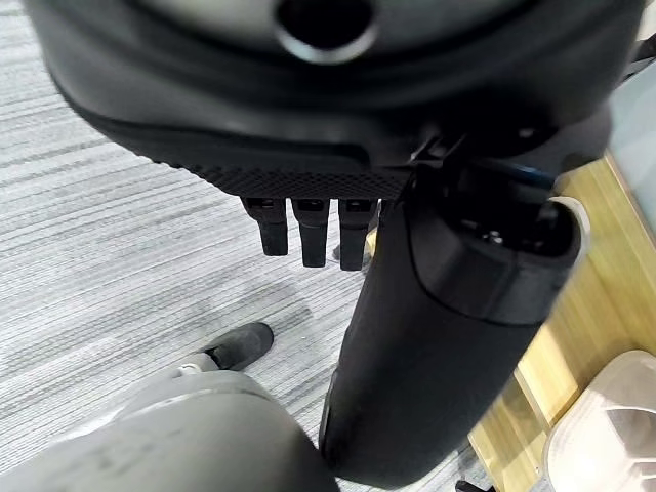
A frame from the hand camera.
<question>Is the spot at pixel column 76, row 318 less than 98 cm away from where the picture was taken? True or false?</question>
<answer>True.</answer>
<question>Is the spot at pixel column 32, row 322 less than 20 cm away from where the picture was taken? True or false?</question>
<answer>False.</answer>
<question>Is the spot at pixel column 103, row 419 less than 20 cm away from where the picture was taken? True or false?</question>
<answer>False.</answer>
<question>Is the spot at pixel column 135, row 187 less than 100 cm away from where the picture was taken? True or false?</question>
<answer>True.</answer>
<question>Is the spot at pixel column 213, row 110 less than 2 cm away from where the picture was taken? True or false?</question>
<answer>False.</answer>
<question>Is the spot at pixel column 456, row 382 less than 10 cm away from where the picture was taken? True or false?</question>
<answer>True.</answer>
